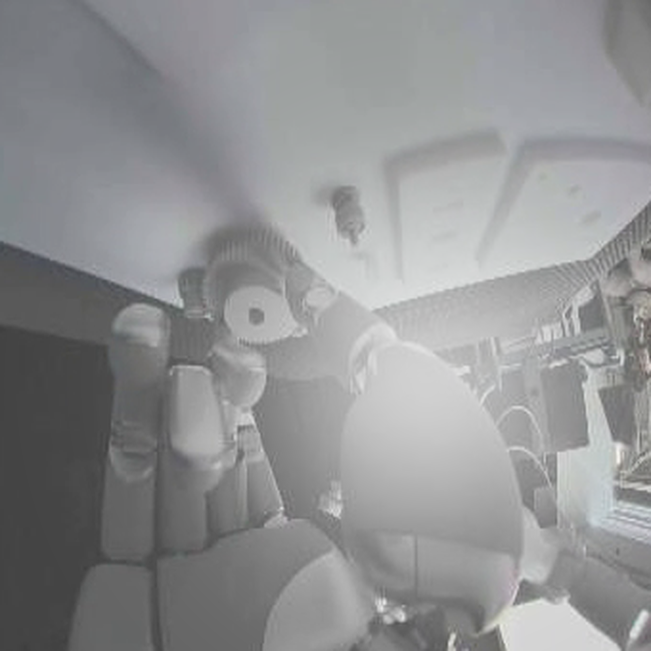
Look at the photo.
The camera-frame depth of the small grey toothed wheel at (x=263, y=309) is 0.13 m.
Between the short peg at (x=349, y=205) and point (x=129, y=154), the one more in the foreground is point (x=129, y=154).
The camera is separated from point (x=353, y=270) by 0.19 m.
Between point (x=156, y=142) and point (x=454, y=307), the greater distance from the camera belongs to point (x=454, y=307).
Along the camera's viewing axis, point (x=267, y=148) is 0.09 m out.
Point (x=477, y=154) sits 0.09 m from the camera.
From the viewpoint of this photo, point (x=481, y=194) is 0.12 m away.
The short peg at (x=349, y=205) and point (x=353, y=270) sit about 0.08 m from each other.
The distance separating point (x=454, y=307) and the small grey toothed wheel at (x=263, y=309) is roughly 0.27 m.
